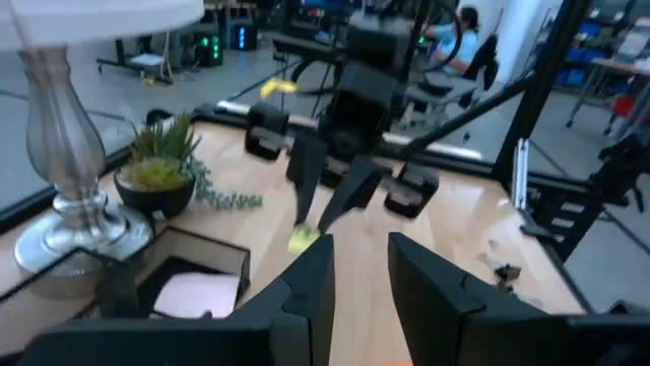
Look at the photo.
How far is the spot at (75, 188) from me, looking through this camera?
A. 27.3 inches
B. 12.6 inches
=> B. 12.6 inches
How far is the spot at (503, 249) from me, looking through this camera?
A. 10.2 inches
B. 5.1 inches
C. 20.2 inches
D. 40.3 inches
=> C. 20.2 inches
How far is the spot at (620, 162) from me, looking through this camera?
A. 27.0 inches
B. 48.0 inches
=> A. 27.0 inches
How far is the spot at (88, 239) from me, looking through this camera?
A. 29.0 inches
B. 13.4 inches
C. 62.5 inches
D. 6.2 inches
=> B. 13.4 inches
How far is the spot at (148, 15) from me, looking through this camera?
A. 30.6 inches
B. 8.4 inches
C. 16.0 inches
D. 58.6 inches
=> B. 8.4 inches
